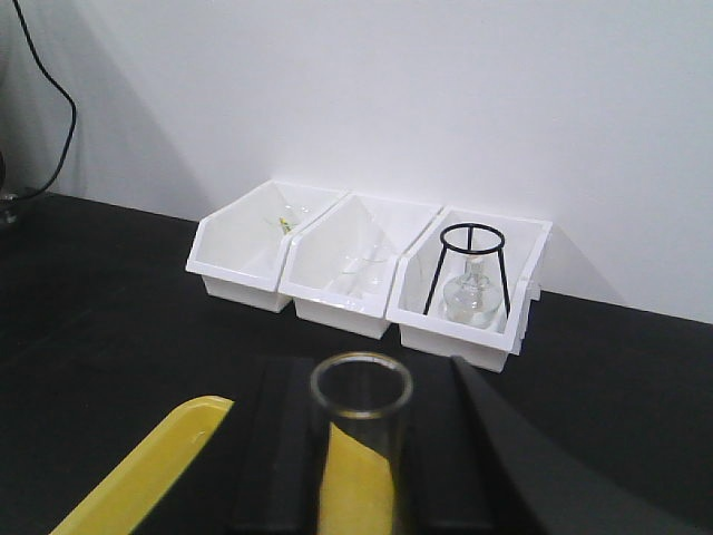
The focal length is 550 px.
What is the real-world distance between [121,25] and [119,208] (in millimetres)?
376

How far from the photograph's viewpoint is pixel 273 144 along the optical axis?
0.932 m

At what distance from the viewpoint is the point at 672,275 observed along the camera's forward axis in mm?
740

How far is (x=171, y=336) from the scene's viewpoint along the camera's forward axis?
761 millimetres

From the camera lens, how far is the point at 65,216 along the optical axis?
1.141 meters

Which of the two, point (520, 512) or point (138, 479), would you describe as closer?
point (520, 512)

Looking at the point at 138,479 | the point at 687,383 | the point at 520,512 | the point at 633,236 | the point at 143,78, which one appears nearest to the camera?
the point at 520,512

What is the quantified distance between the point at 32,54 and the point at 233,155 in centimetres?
46.3

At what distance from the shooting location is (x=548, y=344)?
714 mm

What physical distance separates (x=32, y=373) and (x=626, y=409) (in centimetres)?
71.1

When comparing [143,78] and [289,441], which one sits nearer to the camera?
[289,441]

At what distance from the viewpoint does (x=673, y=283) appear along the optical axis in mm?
744

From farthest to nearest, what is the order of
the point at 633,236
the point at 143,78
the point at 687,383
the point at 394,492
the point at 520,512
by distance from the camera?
the point at 143,78
the point at 633,236
the point at 687,383
the point at 394,492
the point at 520,512

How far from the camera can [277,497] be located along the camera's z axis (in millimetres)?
74

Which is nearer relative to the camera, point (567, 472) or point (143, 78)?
point (567, 472)

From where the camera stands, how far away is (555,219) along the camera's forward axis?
30.56 inches

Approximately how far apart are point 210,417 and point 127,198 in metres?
0.710

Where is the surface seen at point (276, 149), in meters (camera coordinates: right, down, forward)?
(-0.131, -0.171, 0.936)

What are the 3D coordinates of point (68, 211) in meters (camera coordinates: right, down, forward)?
(-0.597, -0.082, 1.164)

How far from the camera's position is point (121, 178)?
1138mm

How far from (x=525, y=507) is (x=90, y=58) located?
45.45 inches

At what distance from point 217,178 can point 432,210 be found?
42.2 cm

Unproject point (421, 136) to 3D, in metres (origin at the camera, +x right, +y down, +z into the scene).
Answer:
(0.099, -0.167, 0.809)
